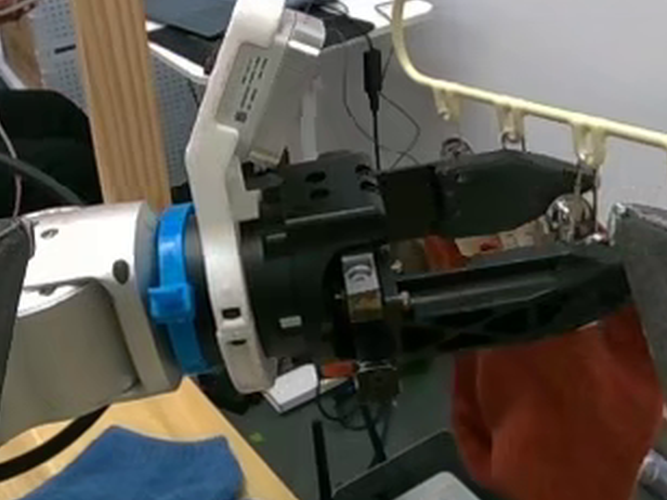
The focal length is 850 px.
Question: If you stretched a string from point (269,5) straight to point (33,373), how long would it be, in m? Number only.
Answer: 0.125

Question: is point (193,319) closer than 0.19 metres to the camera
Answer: nope

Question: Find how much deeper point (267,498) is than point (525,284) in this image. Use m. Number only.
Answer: 0.222

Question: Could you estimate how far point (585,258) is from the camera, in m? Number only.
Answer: 0.257

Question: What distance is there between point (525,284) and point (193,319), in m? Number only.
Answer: 0.098

